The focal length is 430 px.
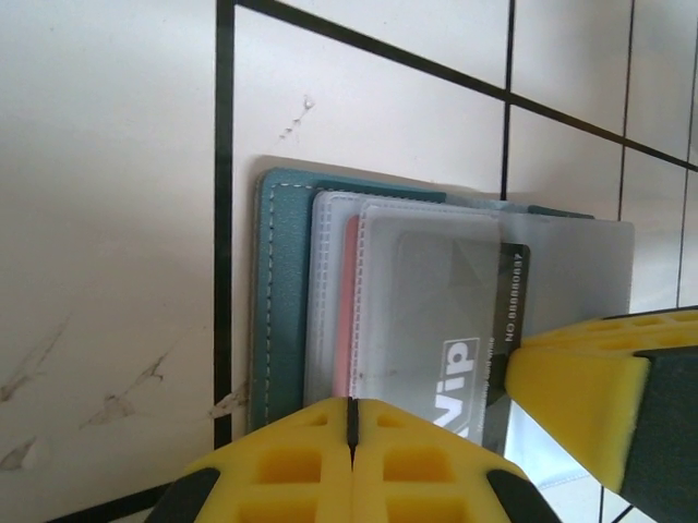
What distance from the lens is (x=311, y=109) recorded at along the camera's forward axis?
0.325 ft

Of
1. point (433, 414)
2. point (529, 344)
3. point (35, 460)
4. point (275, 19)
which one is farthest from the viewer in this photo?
point (529, 344)

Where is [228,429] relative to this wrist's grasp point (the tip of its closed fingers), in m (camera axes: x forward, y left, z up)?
(-0.002, 0.027, -0.001)

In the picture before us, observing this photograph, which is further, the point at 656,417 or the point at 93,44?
the point at 656,417

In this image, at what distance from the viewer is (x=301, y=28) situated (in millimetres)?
96

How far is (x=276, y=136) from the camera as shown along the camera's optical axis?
0.094 m

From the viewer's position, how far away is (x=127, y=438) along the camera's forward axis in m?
0.080

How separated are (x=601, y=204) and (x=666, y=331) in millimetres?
94

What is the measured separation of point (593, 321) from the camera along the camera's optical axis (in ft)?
0.484

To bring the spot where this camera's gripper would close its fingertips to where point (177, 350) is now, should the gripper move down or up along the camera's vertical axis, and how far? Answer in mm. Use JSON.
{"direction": "up", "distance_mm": 17}

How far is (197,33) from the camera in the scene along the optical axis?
8.3 centimetres

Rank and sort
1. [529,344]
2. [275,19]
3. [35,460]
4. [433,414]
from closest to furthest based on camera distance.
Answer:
[35,460] → [275,19] → [433,414] → [529,344]

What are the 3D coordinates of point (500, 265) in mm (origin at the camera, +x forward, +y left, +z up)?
(124, -44, 0)

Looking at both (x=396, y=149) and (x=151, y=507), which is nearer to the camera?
(x=151, y=507)

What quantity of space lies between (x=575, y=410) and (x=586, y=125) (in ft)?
0.414

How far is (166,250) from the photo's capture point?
0.082 m

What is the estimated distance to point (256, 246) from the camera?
0.092 meters

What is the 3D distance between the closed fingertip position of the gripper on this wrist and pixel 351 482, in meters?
0.033

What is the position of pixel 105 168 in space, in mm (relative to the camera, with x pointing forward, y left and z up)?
(75, 42, 17)

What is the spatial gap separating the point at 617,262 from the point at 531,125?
0.062 metres

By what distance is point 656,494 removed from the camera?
4.01 inches

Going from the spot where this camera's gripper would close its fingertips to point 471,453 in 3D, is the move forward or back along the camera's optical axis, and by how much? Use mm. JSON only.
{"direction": "back", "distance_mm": 26}

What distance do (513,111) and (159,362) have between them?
13.5cm

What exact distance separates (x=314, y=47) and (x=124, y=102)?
0.147 feet

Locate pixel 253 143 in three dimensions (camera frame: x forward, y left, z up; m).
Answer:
(0.091, 0.020, 0.026)

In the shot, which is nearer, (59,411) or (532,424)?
(59,411)
